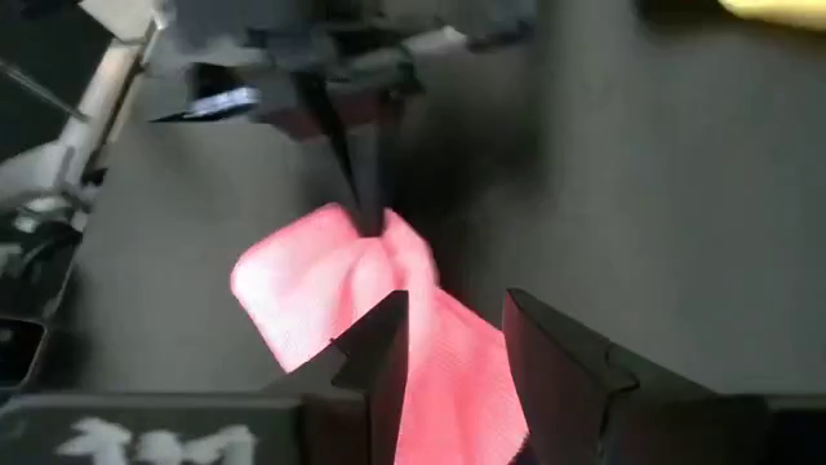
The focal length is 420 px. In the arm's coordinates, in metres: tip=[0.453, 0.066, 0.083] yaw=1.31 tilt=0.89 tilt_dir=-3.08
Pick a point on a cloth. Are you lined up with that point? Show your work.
Cloth: pixel (316, 275)
Spot straight below the gripper: (509, 361)
Offset right in the image ≈ -0.080 m
Offset up in the image ≈ 0.039 m
Image right, in the arm's axes = (cos(yaw), sin(yaw)) = (cos(1.31), sin(1.31)) = (0.258, 0.966)
Image up, in the arm's axes = (-sin(yaw), cos(yaw)) = (-0.966, 0.258)
Move = offset right · image right + offset up · image up = -0.080 · (0.258, 0.966) + 0.039 · (-0.966, 0.258) = (-0.058, -0.067) m
New position = tip + move = (0.453, 0.066) + (-0.058, -0.067) = (0.395, -0.001) m
Length of the move = √((-0.058)² + (-0.067)²) = 0.089 m
Lined up (within 0.02 m)? 0.089 ≥ 0.02, so no
